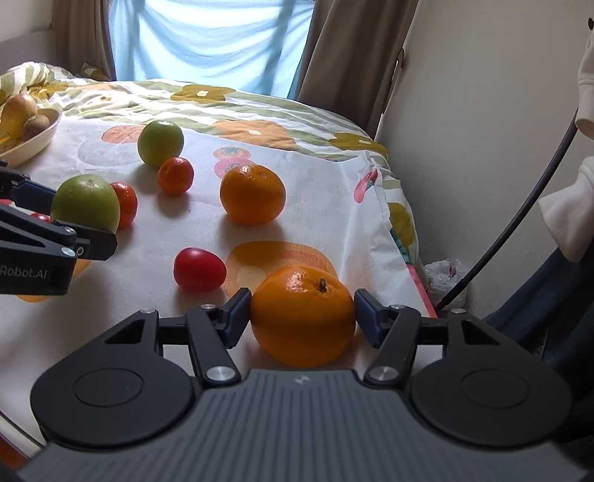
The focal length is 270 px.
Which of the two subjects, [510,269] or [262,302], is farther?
[510,269]

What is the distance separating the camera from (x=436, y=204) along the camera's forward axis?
2.848 ft

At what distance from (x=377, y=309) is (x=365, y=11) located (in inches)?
59.17

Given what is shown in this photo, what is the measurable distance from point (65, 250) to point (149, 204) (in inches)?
6.09

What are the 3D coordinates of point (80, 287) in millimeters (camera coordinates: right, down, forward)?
(-153, 41, 144)

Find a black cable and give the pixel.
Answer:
(520, 215)

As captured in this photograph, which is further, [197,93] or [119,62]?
[119,62]

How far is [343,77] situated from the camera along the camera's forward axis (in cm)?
131.2

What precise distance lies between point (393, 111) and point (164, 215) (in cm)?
131.3

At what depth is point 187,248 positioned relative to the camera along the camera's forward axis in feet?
0.57

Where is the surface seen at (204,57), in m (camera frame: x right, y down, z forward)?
(-0.565, -0.998, 1.328)

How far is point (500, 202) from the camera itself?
0.57 metres

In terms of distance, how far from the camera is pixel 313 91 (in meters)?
1.36

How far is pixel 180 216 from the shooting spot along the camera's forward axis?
227 millimetres

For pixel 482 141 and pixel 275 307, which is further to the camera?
pixel 482 141

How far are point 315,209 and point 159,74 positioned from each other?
1.66 meters

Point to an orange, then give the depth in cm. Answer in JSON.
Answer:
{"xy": [303, 315], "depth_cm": 11.6}

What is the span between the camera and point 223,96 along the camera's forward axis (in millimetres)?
1079

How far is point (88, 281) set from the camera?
15.0 cm
